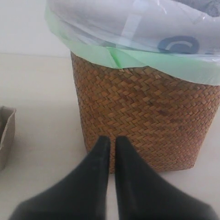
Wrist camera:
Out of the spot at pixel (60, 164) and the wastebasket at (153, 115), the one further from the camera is the spot at pixel (60, 164).
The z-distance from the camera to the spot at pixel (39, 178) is 27.0 centimetres.
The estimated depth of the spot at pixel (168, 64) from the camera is 17.0 centimetres.
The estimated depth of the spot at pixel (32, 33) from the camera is 50.1 centimetres.
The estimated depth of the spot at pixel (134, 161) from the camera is 9.0 centimetres.
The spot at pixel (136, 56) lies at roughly 16.9 centimetres from the camera.
